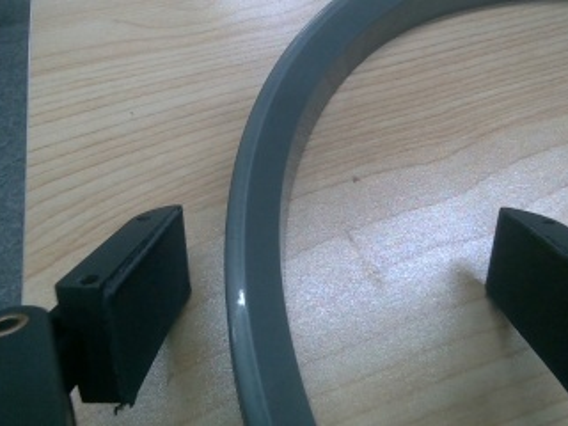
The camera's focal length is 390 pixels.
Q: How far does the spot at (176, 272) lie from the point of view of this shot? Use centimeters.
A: It's roughly 8.6 cm from the lens.
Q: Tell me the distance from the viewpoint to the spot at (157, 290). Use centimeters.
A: Estimated at 7.8 cm.
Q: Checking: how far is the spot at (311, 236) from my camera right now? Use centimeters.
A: The spot at (311, 236) sits about 11.0 cm away.
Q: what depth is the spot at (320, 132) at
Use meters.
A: The camera is 0.128 m from the spot at (320, 132).
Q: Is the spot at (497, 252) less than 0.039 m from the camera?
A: Nope
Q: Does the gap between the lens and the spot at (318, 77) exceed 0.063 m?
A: Yep
